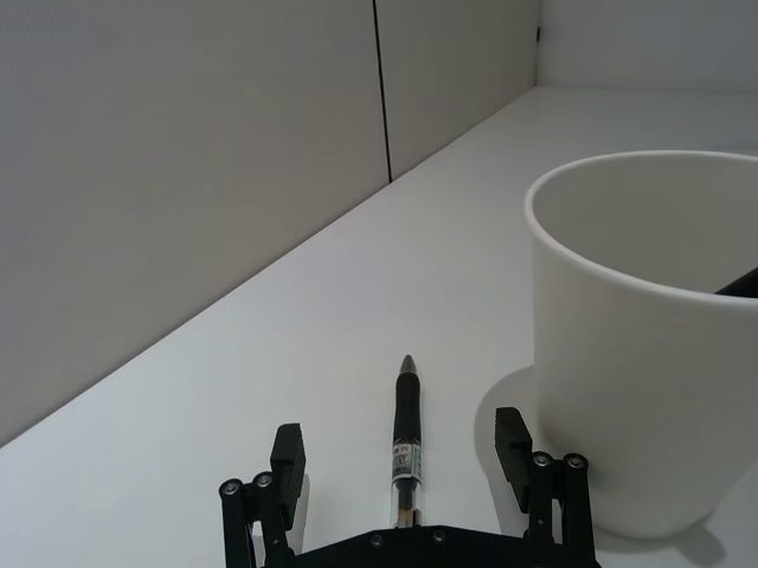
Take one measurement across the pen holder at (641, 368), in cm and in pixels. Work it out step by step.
Real span ~ 13.2 cm
Edge pixels: (640, 152), (640, 537)
Span in the image = 537 - 152 = 385 px
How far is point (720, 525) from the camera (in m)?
0.164
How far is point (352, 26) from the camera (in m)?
0.361
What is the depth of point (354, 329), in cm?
28.0
